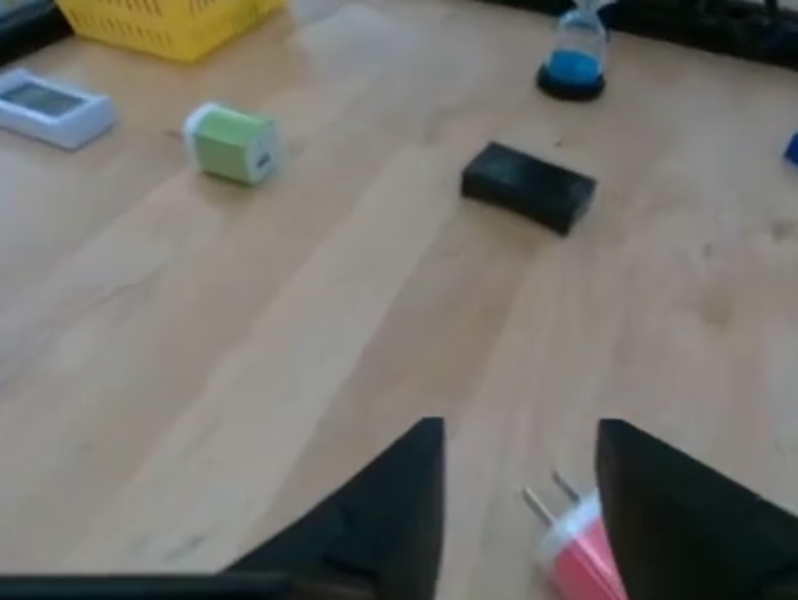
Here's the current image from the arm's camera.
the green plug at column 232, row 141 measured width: 44mm.
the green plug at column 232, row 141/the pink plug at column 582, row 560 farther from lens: The green plug.
